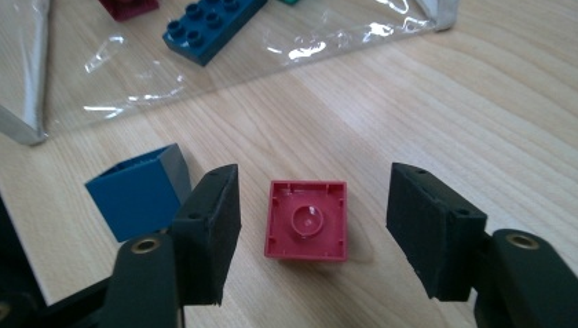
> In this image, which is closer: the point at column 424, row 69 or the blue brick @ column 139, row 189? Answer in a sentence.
Between the point at column 424, row 69 and the blue brick @ column 139, row 189, the one that comes first in depth is the blue brick @ column 139, row 189.
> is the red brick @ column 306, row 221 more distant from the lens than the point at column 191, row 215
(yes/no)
Yes
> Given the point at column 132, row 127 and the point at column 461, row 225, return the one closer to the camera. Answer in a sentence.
Out of the point at column 132, row 127 and the point at column 461, row 225, closest to the camera is the point at column 461, row 225.
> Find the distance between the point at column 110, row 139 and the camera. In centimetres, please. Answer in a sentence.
The distance from the camera to the point at column 110, row 139 comes out to 16.4 cm.
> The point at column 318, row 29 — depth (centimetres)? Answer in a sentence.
From the lens, the point at column 318, row 29 is about 17.7 cm away.
